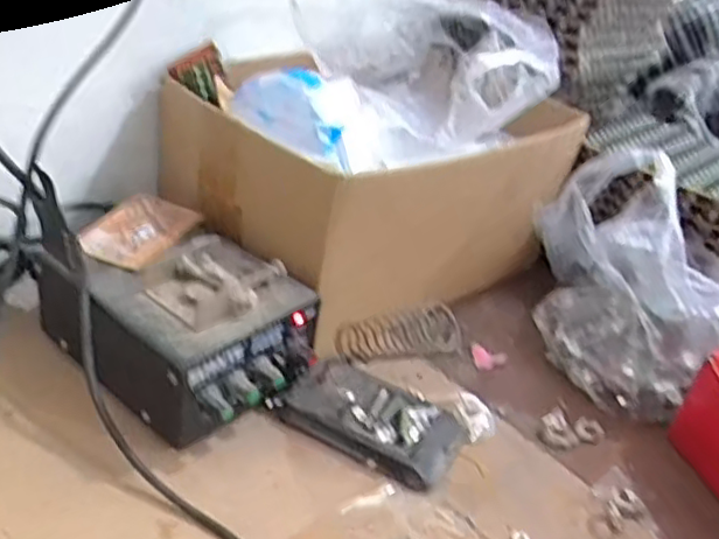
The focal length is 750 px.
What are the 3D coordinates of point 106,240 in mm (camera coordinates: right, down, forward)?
(-166, -19, 486)

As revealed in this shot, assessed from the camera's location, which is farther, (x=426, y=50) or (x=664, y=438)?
(x=426, y=50)

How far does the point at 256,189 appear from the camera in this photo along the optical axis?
1.643ft

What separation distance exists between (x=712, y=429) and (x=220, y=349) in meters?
0.308

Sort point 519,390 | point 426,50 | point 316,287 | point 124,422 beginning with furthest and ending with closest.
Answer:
1. point 426,50
2. point 519,390
3. point 316,287
4. point 124,422

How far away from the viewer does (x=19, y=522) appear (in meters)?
0.388

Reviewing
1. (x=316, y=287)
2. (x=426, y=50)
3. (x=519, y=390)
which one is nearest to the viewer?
(x=316, y=287)

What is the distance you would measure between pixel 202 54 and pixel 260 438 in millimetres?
287

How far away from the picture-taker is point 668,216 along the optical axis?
50.7cm

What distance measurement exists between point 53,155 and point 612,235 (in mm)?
398

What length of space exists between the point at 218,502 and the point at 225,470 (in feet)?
0.080

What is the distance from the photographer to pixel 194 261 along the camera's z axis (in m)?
0.461

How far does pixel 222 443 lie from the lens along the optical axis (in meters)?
0.457

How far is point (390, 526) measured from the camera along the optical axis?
42.1 centimetres

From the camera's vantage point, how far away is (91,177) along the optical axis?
0.559 metres

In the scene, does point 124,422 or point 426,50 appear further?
point 426,50

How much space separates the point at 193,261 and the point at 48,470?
0.147 metres

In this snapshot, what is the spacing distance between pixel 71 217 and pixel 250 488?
263 mm

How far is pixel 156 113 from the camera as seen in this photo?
571 millimetres

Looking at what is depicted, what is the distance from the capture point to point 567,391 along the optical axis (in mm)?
554

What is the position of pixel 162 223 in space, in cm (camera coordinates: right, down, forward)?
(-13.8, -3.2, 52.0)

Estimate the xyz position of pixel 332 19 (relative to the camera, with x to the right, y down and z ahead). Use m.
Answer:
(-0.022, -0.201, 0.605)

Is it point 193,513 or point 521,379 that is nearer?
point 193,513
